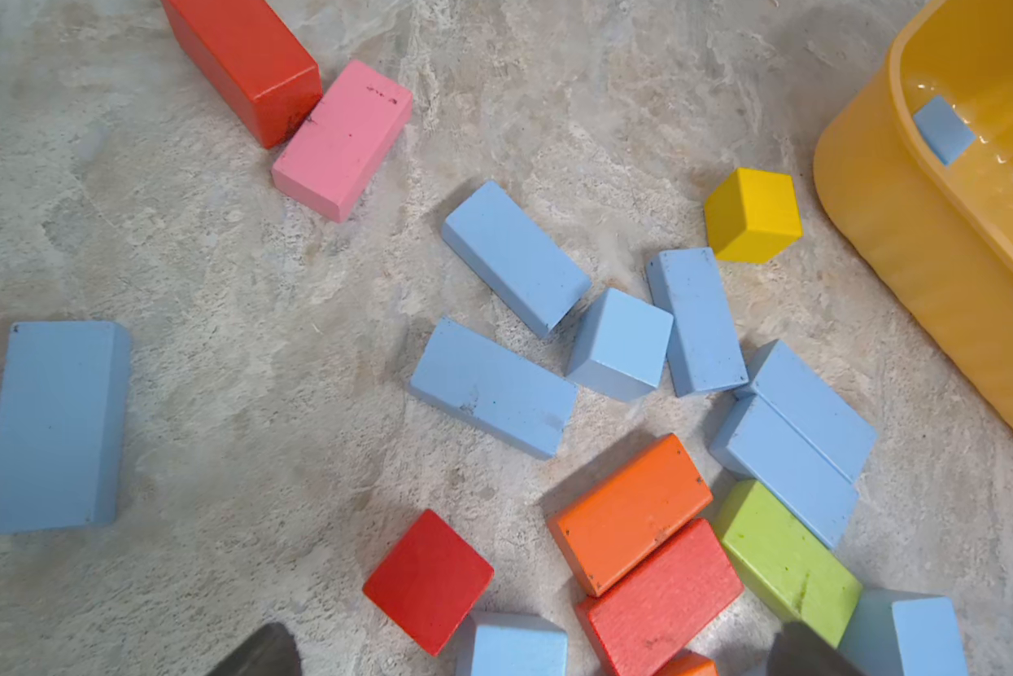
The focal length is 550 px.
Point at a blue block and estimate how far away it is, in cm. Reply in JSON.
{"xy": [52, 481], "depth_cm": 15.9}
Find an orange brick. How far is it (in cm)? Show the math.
Location: (611, 528)
Opposite edges: (567, 562), (696, 469)
Size in the image = √((696 − 567)² + (562 − 469)²) = 159 px
Real size ≈ 5.9 cm
Distance from the camera = focal length × real size ÷ size in the image = 550 × 5.9 ÷ 159 = 20.4 cm
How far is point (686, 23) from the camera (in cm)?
29.4
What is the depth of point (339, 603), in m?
0.180
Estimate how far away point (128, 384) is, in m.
0.183
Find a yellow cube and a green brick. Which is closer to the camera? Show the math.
Yellow cube: at (752, 207), depth ≈ 23.6 cm
Green brick: at (784, 563), depth ≈ 20.9 cm
Depths: 20.9 < 23.6
Answer: green brick
